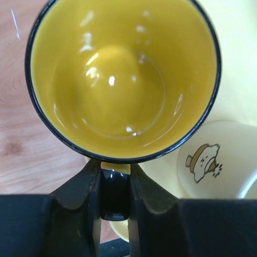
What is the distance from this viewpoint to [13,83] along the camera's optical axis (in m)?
0.183

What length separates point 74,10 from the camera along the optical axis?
0.109 meters

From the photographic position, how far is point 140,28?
0.127 metres

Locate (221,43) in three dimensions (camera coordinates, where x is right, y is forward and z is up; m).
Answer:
(0.078, 0.190, 0.071)

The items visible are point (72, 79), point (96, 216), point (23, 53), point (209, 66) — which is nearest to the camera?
point (96, 216)

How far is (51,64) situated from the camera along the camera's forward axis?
4.49 inches

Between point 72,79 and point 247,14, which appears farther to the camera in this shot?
point 247,14

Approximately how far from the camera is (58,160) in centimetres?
19.6

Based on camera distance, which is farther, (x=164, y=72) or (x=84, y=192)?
(x=164, y=72)

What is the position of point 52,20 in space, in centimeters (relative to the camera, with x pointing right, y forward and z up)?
(-3.6, 10.4, 5.1)

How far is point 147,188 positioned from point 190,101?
5.5 centimetres

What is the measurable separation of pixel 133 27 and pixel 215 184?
0.339 ft

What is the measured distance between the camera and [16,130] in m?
0.189

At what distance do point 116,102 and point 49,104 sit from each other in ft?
0.160

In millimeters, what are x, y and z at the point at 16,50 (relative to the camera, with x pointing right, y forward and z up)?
(-93, 179, 64)

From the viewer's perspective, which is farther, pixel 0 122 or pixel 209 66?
pixel 0 122

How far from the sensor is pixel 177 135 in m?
0.109

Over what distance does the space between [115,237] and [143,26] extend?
7.30 inches

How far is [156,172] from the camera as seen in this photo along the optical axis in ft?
0.666

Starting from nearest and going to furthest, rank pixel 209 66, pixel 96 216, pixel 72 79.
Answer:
pixel 96 216
pixel 209 66
pixel 72 79

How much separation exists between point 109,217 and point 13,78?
142mm

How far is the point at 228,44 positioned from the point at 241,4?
32 millimetres

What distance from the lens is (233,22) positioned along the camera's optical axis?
7.41 inches
